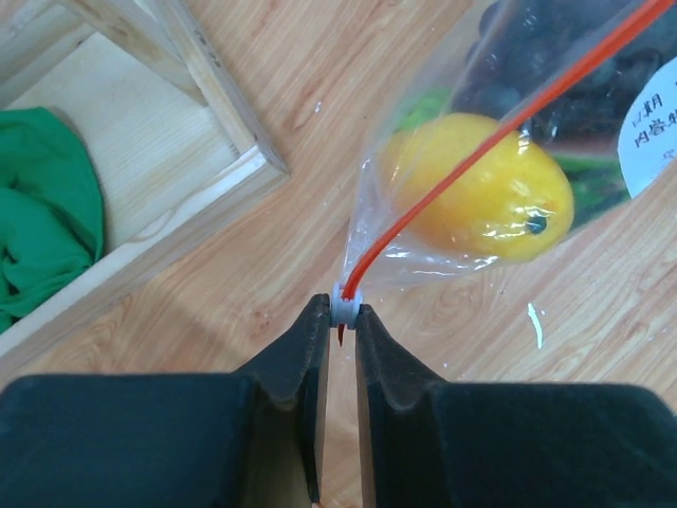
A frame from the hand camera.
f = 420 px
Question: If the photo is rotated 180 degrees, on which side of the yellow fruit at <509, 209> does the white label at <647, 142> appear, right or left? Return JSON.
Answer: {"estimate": "left"}

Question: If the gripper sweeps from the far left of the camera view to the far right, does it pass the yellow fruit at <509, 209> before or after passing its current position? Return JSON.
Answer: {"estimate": "after"}

